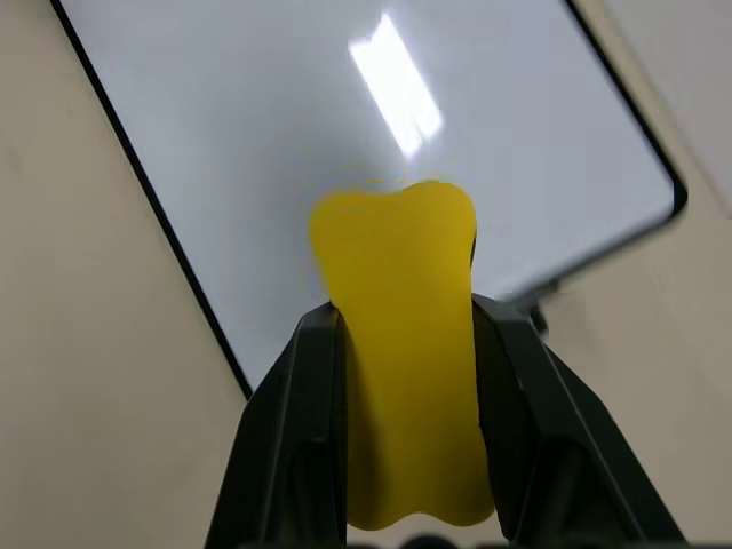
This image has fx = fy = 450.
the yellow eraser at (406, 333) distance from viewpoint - 8 centimeters
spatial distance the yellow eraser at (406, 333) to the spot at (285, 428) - 3 centimeters
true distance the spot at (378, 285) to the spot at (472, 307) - 2 centimeters
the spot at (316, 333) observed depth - 8 centimeters
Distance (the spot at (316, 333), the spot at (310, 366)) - 1 centimeter
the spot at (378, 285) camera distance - 9 centimeters
